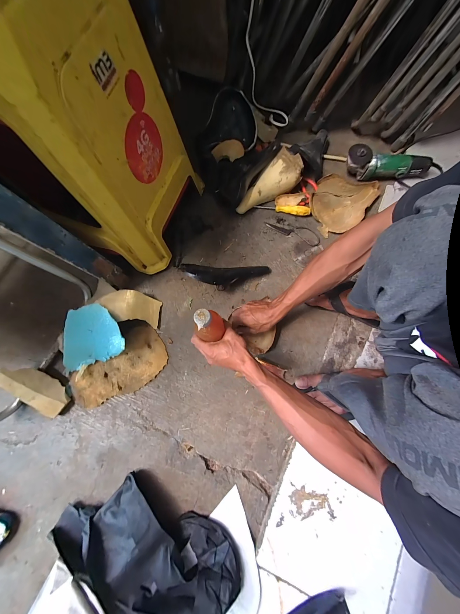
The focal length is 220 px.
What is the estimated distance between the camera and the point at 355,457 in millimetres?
310

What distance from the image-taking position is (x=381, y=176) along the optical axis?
729 millimetres

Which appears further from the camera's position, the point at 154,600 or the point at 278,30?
the point at 278,30

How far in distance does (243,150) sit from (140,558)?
108.8 centimetres

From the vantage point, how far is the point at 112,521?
0.493 metres

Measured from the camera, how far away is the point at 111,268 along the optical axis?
57.1 cm

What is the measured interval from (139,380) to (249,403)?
1.015 ft

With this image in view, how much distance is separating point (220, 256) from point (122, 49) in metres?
0.441

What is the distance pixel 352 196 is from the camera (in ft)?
2.330

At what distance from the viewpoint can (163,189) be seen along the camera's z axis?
0.528m

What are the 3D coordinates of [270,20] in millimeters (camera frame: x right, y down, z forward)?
(112, -792, 601)

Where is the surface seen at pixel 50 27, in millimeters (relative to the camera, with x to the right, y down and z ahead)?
(-214, -332, 258)

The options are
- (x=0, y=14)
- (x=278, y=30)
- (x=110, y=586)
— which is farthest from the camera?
(x=278, y=30)

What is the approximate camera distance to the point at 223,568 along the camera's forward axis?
1.583 feet

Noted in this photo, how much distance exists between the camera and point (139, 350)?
0.610 m

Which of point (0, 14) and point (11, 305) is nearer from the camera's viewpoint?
point (0, 14)

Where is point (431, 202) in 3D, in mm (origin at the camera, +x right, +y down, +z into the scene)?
(220, -114, 237)

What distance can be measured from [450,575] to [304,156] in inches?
32.91

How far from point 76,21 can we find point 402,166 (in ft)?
2.785

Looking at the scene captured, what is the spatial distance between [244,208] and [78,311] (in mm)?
555

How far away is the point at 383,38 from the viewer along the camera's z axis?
0.548 metres

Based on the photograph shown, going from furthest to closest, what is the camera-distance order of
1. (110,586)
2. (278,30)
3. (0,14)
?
(278,30), (110,586), (0,14)
